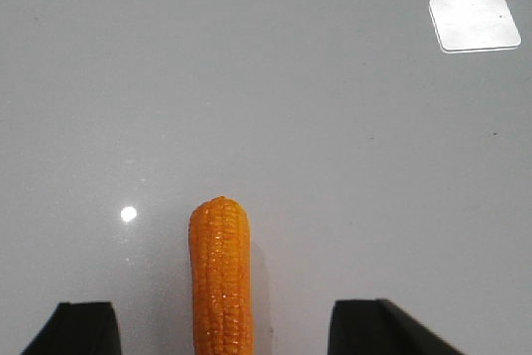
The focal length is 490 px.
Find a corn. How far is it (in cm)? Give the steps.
Location: (218, 228)
Opposite edges: (193, 300), (250, 297)
Apparent size = √((250 - 193)² + (300 - 297)²) = 57 px
Physical size ≈ 3.7 cm
Depth = focal length × physical size / apparent size = 490 × 3.7 / 57 = 31.8 cm
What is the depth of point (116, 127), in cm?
44.8
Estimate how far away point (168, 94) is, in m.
0.462
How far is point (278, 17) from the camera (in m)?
0.501
